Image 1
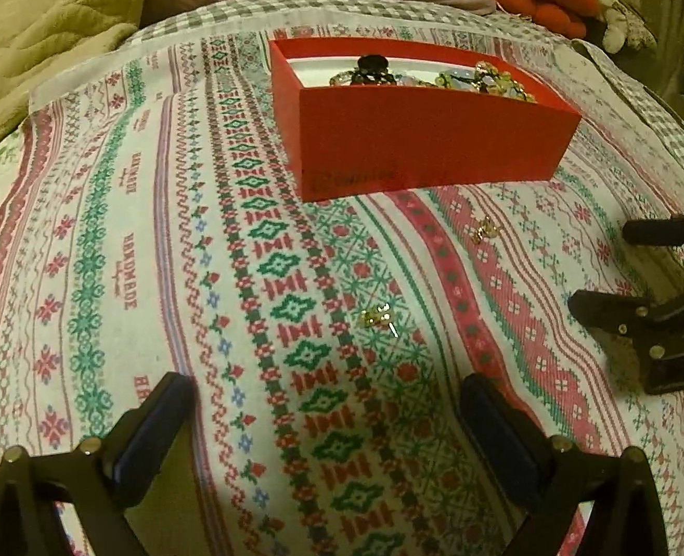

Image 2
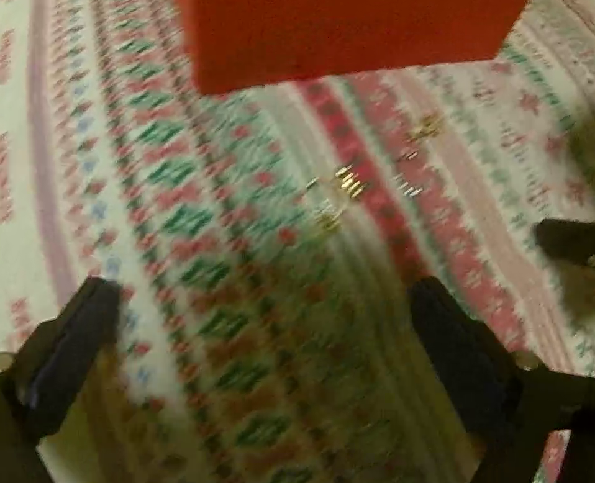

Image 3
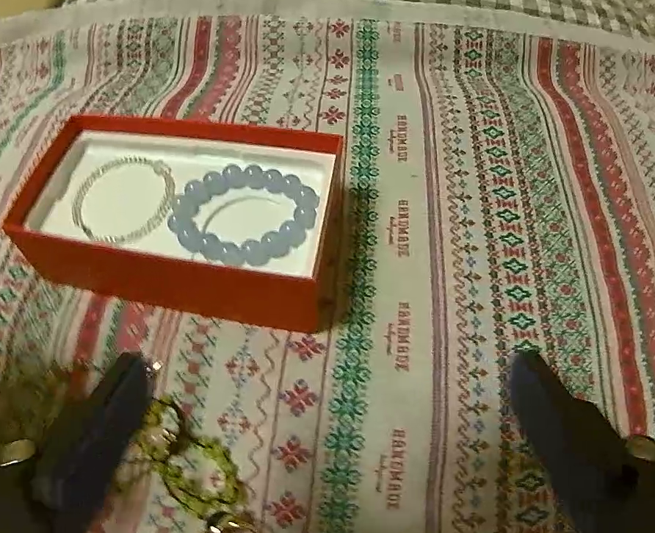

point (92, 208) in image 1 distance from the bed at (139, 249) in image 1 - 0.057 m.
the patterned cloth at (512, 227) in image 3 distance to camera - 0.264 m.
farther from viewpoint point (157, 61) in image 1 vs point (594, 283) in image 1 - Point (157, 61) in image 1.
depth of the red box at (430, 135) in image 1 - 0.133 m.
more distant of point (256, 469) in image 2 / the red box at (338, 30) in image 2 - The red box at (338, 30) in image 2.
